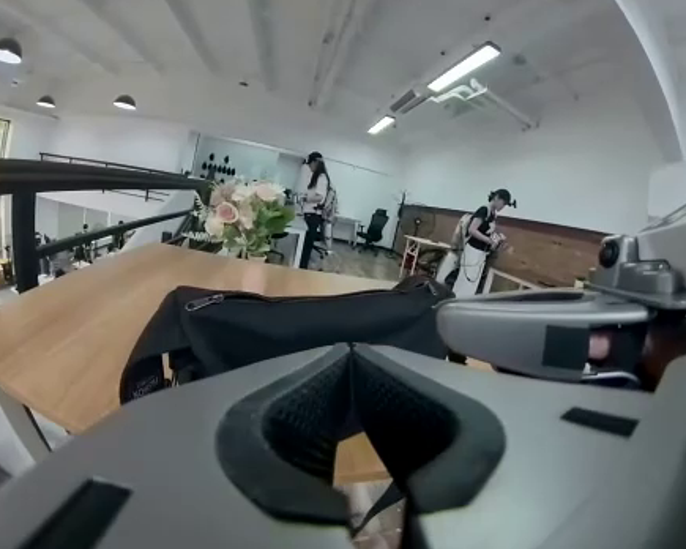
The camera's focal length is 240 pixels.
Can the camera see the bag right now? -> Yes.
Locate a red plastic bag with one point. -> There isn't a red plastic bag in this view.
